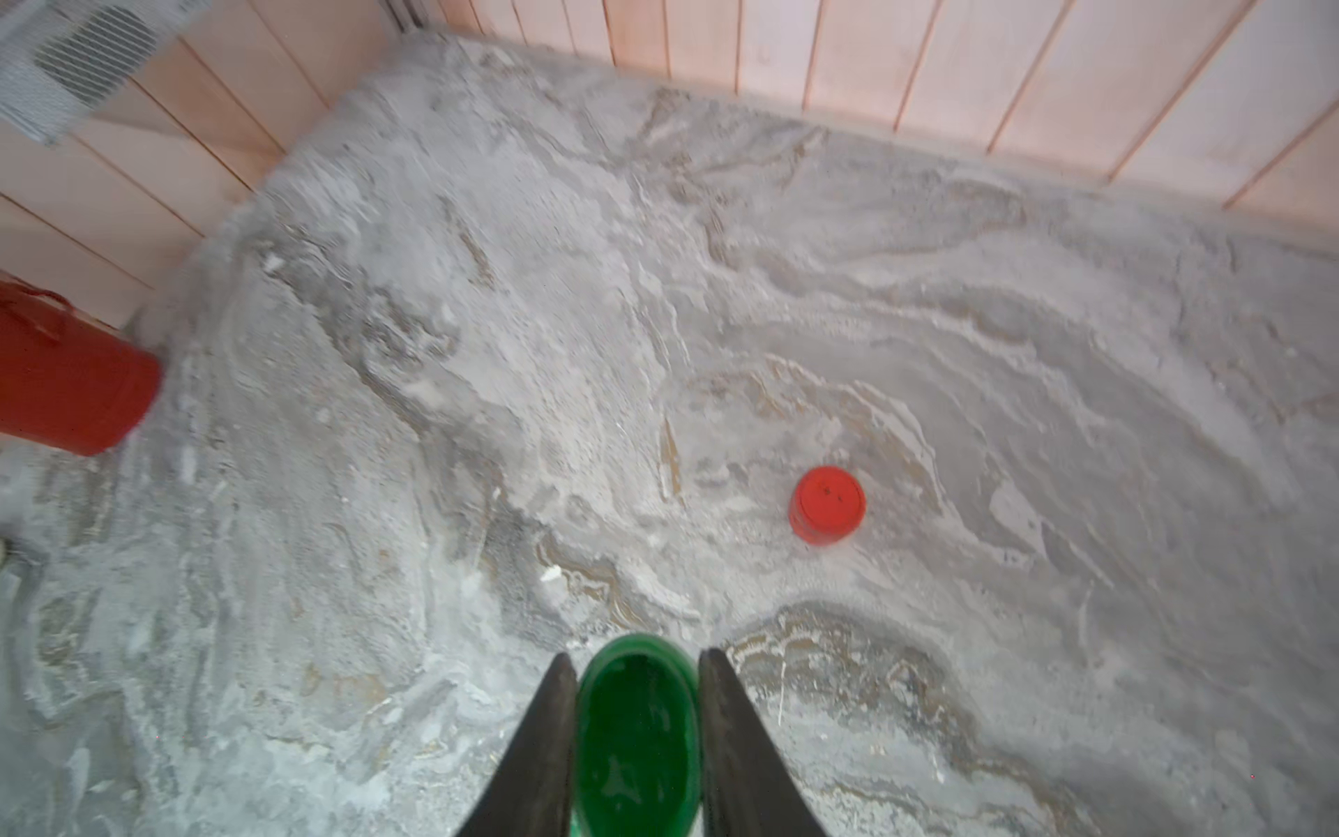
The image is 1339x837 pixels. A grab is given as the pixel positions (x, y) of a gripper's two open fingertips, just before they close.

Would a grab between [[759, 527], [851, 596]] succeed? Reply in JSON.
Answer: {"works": false, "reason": "slips"}

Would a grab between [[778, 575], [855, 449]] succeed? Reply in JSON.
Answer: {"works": true}

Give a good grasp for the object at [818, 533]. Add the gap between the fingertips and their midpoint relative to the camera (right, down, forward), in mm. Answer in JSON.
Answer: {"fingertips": [[778, 481], [867, 548]], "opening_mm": 54, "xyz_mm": [98, 51, 255]}

